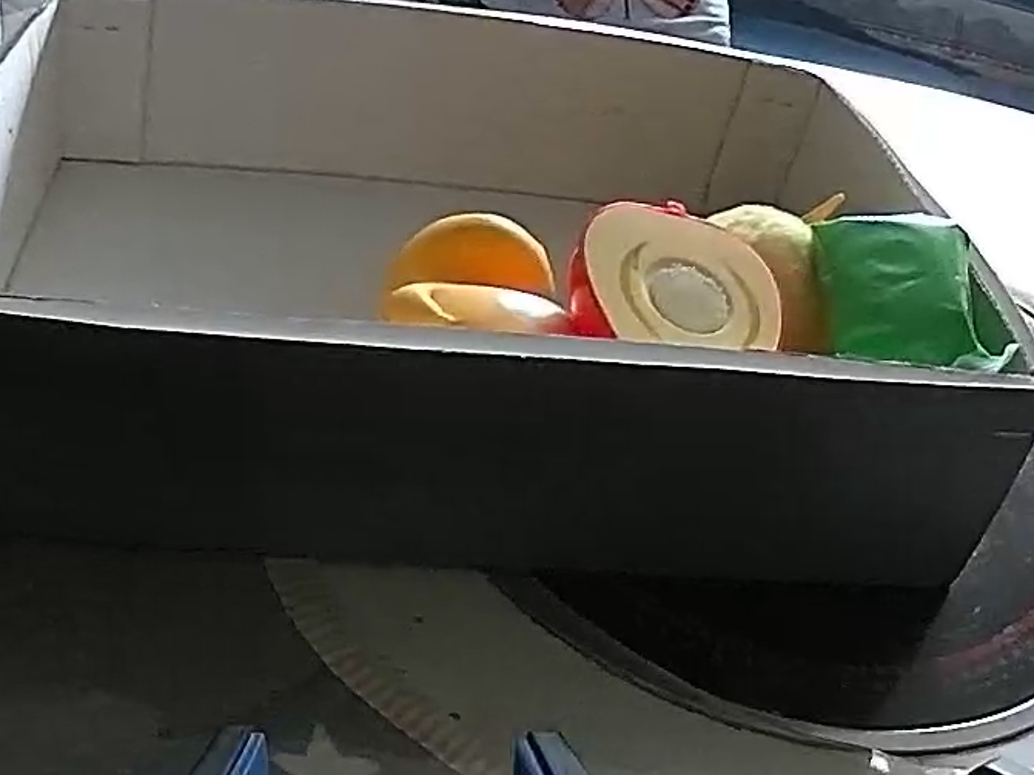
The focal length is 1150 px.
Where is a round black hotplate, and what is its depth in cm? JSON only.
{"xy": [1033, 621], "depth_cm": 27.3}
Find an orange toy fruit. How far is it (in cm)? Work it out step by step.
Location: (459, 245)
Edge pixels: (399, 250), (547, 258)
Apparent span = sqrt((547 - 399)^2 + (258 - 250)^2) = 148 px
Physical span: about 3.8 cm
Distance = focal length * physical span / apparent span = 1150 * 3.8 / 148 = 29.5 cm
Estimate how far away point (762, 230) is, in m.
0.290
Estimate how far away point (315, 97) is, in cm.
36.9
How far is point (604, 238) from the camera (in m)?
0.254
